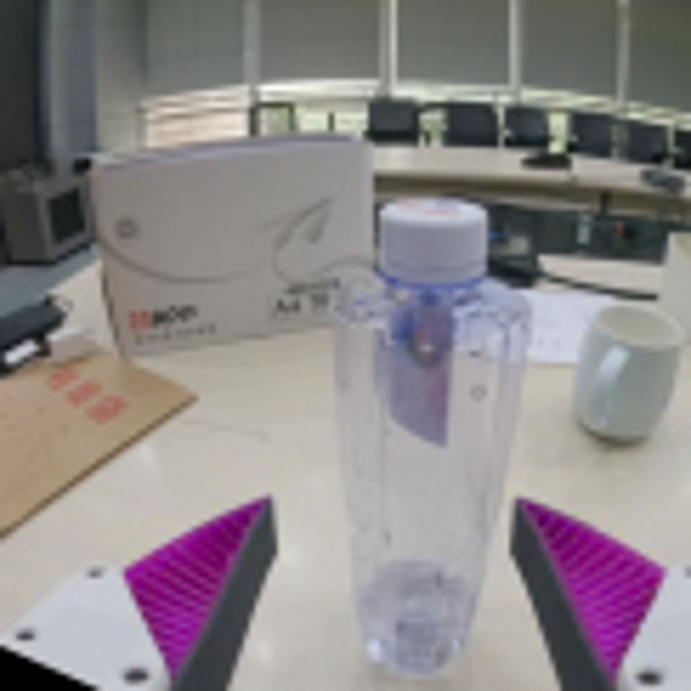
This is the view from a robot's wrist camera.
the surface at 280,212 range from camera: 51.3 cm
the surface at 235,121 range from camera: 456.8 cm
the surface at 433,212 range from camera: 13.4 cm
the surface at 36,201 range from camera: 288.1 cm
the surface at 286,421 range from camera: 43.6 cm
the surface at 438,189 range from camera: 170.8 cm
